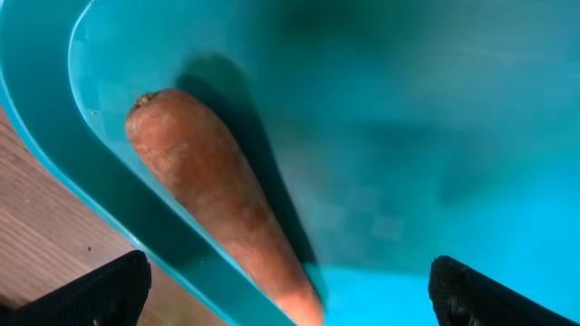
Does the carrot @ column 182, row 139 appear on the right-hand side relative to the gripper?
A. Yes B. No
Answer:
B. No
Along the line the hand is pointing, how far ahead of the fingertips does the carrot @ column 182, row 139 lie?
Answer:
0.9 centimeters
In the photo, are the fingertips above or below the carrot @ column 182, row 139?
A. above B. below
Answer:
B. below
